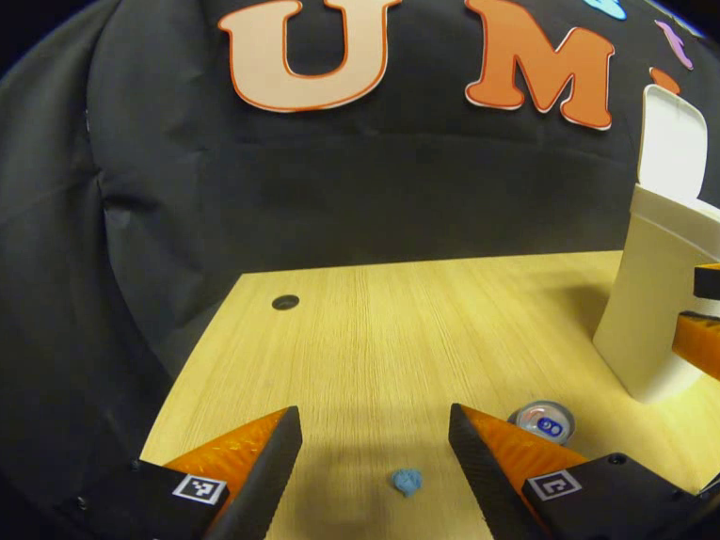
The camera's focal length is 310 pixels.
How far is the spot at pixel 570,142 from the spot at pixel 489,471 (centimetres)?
66.5 cm

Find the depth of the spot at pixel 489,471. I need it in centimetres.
7.7 cm

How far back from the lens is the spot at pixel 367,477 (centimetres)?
22.3 cm

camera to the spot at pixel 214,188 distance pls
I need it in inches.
20.8 in

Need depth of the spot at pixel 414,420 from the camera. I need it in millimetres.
286 mm

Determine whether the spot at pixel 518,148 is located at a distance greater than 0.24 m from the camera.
yes

